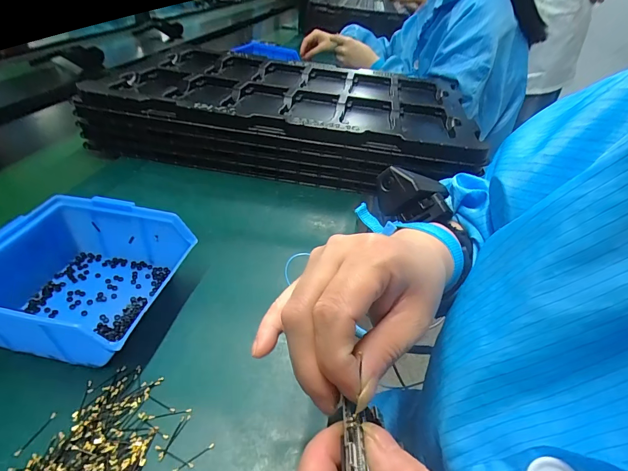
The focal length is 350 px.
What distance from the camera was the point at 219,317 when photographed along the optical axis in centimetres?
31.1

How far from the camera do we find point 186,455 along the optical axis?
220 mm

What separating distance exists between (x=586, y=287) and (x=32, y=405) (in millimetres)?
340

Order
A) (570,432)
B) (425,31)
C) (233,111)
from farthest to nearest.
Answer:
(425,31), (233,111), (570,432)

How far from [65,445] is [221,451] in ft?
0.316

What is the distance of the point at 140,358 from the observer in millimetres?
267

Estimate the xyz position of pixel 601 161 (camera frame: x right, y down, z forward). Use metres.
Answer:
(0.134, -0.034, 0.162)

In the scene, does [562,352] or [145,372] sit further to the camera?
[145,372]

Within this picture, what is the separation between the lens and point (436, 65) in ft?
2.344

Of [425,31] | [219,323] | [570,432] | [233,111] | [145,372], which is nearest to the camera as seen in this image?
[570,432]

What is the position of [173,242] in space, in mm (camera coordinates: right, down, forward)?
(-129, 6, 318)

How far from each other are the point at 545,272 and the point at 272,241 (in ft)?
0.897

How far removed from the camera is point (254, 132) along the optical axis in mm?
461

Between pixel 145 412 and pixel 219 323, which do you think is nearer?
pixel 145 412

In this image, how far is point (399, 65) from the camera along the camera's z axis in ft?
2.543

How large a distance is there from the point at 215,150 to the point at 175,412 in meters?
0.340

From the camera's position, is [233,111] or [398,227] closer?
[398,227]

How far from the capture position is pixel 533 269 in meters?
0.176

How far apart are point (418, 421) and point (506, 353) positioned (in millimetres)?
73

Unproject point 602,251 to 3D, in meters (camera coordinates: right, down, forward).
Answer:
(0.132, 0.007, 0.160)

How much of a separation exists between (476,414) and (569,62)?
1674 mm

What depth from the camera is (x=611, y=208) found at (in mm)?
157

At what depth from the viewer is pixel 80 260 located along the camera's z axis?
0.341 m
